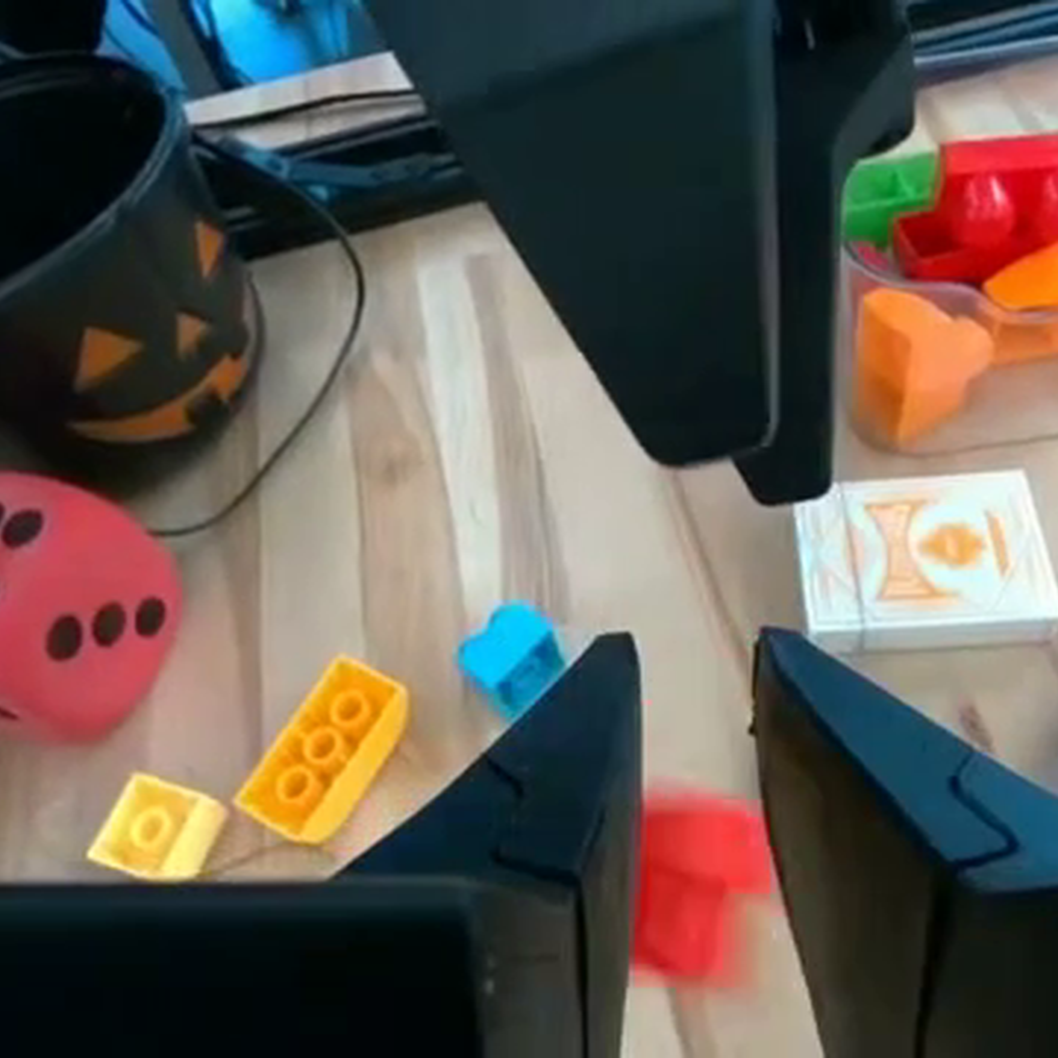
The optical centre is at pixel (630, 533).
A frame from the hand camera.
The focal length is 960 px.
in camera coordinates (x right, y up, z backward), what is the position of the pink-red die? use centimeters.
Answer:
-21.4, -3.0, -32.9
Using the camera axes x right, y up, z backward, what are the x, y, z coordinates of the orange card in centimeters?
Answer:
11.4, -1.7, -35.7
